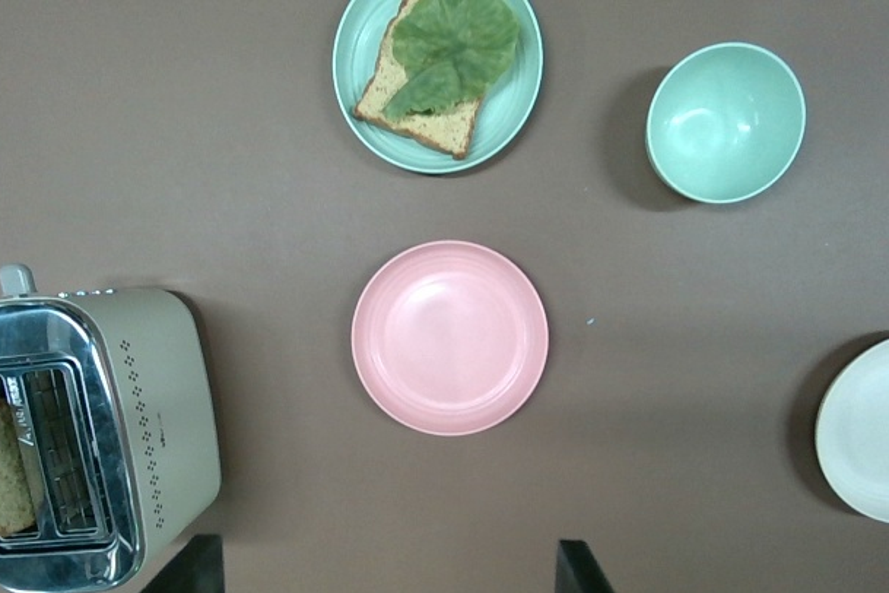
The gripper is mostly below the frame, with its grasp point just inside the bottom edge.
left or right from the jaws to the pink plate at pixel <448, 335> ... Right
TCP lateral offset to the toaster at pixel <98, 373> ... 249 millimeters to the left
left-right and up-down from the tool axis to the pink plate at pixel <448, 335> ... 33 millimeters to the right, 47 millimeters up
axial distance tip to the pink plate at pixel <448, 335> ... 434 millimeters
